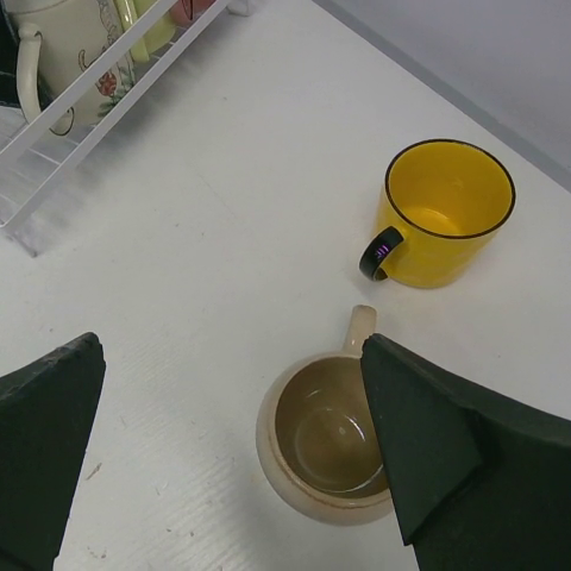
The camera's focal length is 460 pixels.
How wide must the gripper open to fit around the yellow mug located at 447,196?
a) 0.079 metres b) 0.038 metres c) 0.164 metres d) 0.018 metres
a) 0.079 metres
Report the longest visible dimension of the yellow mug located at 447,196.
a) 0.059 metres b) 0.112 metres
b) 0.112 metres
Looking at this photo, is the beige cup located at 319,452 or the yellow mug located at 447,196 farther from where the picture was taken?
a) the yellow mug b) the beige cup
a) the yellow mug
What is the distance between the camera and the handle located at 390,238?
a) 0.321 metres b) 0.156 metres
a) 0.321 metres
